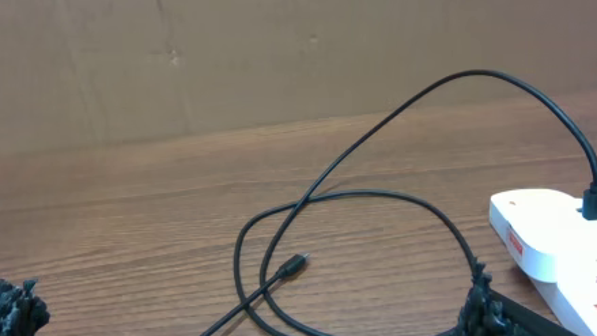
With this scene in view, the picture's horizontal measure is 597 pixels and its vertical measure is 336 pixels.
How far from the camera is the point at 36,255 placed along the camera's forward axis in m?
0.423

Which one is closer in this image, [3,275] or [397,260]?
[397,260]

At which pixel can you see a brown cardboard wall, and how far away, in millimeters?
(227, 11), 560 millimeters

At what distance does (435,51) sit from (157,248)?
0.424m

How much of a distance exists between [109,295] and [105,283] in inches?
0.67

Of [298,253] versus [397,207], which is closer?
[298,253]

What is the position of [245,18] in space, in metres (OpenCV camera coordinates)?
(-0.070, -0.196, 0.564)

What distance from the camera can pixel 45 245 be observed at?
436 mm

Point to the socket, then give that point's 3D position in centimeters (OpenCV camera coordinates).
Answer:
(580, 248), at (16.9, 4.8, 28.9)

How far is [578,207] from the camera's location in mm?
309

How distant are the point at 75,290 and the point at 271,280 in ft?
0.581

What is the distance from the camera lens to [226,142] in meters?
0.601

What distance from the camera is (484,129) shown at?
0.541 metres

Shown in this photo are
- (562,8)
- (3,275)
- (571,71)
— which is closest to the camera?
(3,275)

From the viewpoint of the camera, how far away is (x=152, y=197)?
1.626ft

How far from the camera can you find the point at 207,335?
315mm

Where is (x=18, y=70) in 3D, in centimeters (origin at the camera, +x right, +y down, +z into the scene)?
(-40.9, -14.2, 59.4)

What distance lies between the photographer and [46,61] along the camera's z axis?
0.589 metres

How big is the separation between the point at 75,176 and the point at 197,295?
321mm
